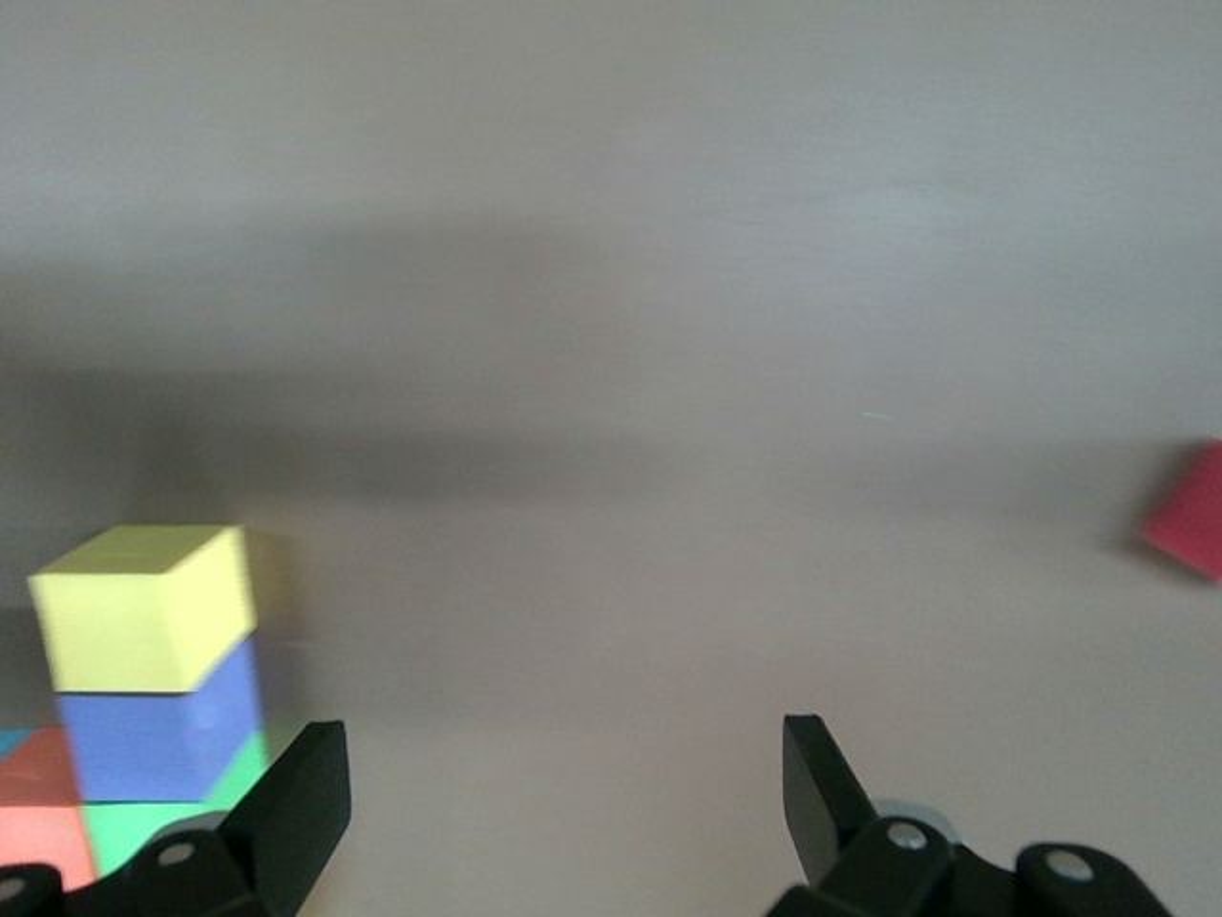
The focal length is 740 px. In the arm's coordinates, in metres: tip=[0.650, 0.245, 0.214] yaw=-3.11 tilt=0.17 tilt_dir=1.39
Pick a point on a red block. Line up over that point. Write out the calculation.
Red block: at (1186, 526)
Spot straight below the gripper: (604, 461)
Offset right in the image: about 0.284 m
Offset up in the image: about -0.031 m
Image right, in the arm's axes = (cos(yaw), sin(yaw)) = (cos(-3.11), sin(-3.11)) = (-1.000, -0.032)
Image up, in the arm's axes = (-sin(yaw), cos(yaw)) = (0.032, -1.000)
Move = offset right * image right + offset up * image up = 0.284 * (-1.000, -0.032) + (-0.031) * (0.032, -1.000) = (-0.285, 0.022) m
New position = tip + move = (0.650, 0.245) + (-0.285, 0.022) = (0.365, 0.267) m
Distance to move = sqrt((-0.285)^2 + 0.022^2) = 0.286 m
Already lined up (within 0.02 m)? 0.286 >= 0.02, so no
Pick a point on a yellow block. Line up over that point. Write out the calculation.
Yellow block: at (146, 606)
Spot straight below the gripper: (604, 461)
Offset right in the image: about -0.206 m
Offset up in the image: about -0.049 m
Image right, in the arm's axes = (cos(yaw), sin(yaw)) = (cos(-3.11), sin(-3.11)) = (-1.000, -0.032)
Image up, in the arm's axes = (-sin(yaw), cos(yaw)) = (0.032, -1.000)
Move = offset right * image right + offset up * image up = -0.206 * (-1.000, -0.032) + (-0.049) * (0.032, -1.000) = (0.204, 0.056) m
New position = tip + move = (0.650, 0.245) + (0.204, 0.056) = (0.854, 0.301) m
Distance to move = sqrt(0.204^2 + 0.056^2) = 0.212 m
Already lined up (within 0.02 m)? 0.212 >= 0.02, so no
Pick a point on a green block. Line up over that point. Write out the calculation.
Green block: at (121, 826)
Spot straight below the gripper: (604, 461)
Offset right in the image: about -0.244 m
Offset up in the image: about -0.170 m
Image right, in the arm's axes = (cos(yaw), sin(yaw)) = (cos(-3.11), sin(-3.11)) = (-1.000, -0.032)
Image up, in the arm's axes = (-sin(yaw), cos(yaw)) = (0.032, -1.000)
Move = offset right * image right + offset up * image up = -0.244 * (-1.000, -0.032) + (-0.170) * (0.032, -1.000) = (0.239, 0.178) m
New position = tip + move = (0.650, 0.245) + (0.239, 0.178) = (0.889, 0.423) m
Distance to move = sqrt(0.239^2 + 0.178^2) = 0.298 m
Already lined up (within 0.02 m)? 0.298 >= 0.02, so no
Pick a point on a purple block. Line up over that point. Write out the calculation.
Purple block: at (142, 746)
Spot straight below the gripper: (604, 461)
Offset right in the image: about -0.223 m
Offset up in the image: about -0.123 m
Image right, in the arm's axes = (cos(yaw), sin(yaw)) = (cos(-3.11), sin(-3.11)) = (-1.000, -0.032)
Image up, in the arm's axes = (-sin(yaw), cos(yaw)) = (0.032, -1.000)
Move = offset right * image right + offset up * image up = -0.223 * (-1.000, -0.032) + (-0.123) * (0.032, -1.000) = (0.219, 0.130) m
New position = tip + move = (0.650, 0.245) + (0.219, 0.130) = (0.869, 0.375) m
Distance to move = sqrt(0.219^2 + 0.130^2) = 0.255 m
Already lined up (within 0.02 m)? 0.255 >= 0.02, so no
